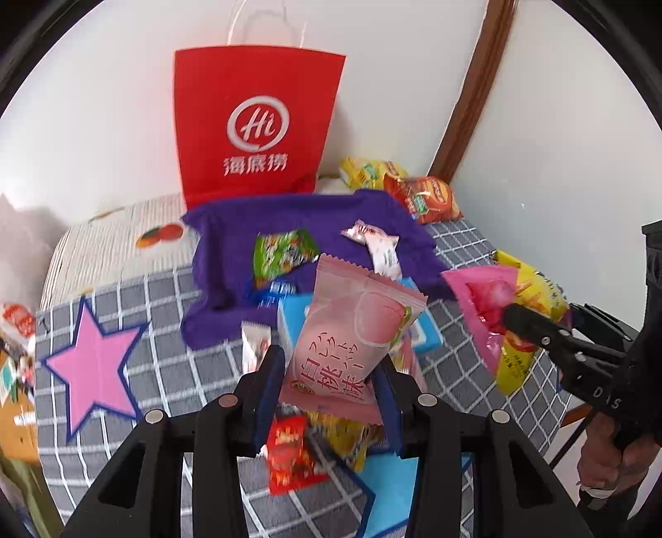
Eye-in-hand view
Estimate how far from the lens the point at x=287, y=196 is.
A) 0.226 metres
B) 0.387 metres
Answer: B)
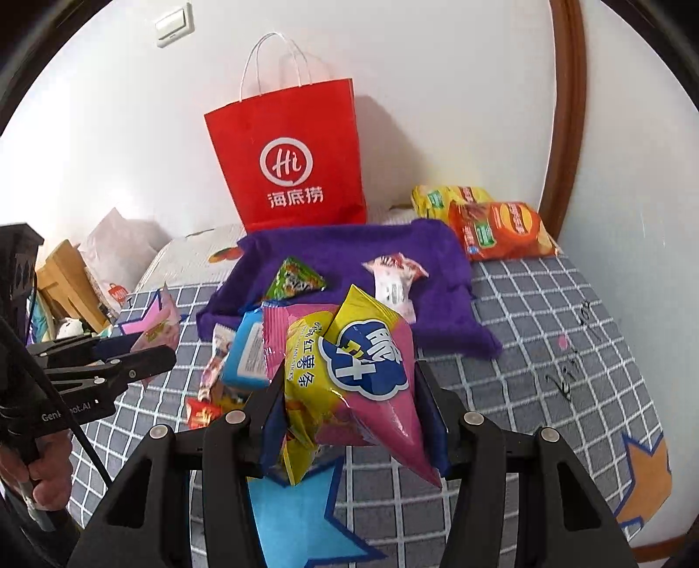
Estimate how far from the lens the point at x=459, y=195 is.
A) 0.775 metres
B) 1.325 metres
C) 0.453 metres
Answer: C)
